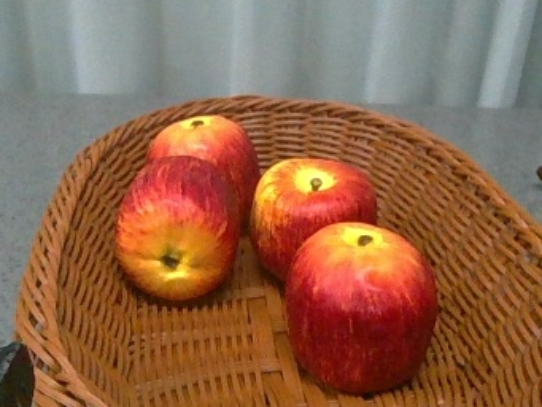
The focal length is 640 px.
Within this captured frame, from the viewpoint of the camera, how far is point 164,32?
26.88 inches

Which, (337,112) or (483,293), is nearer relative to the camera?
(483,293)

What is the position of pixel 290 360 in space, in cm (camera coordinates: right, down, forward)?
(0.9, 7.6, 30.5)

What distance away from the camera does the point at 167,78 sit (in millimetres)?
708

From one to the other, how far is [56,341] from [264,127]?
0.886 ft

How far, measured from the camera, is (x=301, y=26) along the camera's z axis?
0.672m

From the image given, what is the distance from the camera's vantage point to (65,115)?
1.998ft

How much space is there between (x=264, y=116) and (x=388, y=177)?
0.101 metres

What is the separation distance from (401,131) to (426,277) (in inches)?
6.87

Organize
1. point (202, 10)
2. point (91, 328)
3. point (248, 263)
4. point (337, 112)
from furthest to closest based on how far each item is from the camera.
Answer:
point (202, 10), point (337, 112), point (248, 263), point (91, 328)

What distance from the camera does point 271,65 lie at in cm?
67.5

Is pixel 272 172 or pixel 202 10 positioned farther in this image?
pixel 202 10

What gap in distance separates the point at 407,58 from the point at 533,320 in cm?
43.8

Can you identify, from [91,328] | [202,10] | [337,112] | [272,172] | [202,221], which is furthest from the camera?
[202,10]

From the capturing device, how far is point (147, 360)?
11.69 inches

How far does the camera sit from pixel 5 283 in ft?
1.195

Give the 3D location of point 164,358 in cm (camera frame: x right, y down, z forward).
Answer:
(-5.1, 7.5, 30.1)

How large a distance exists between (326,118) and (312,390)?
22.5cm

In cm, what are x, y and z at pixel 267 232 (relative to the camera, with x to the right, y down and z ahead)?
(-0.2, 1.6, 33.8)

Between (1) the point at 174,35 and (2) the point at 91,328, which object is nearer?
(2) the point at 91,328

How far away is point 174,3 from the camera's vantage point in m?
0.667

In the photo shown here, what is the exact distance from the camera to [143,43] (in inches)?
26.54

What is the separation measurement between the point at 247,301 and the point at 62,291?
0.377 ft
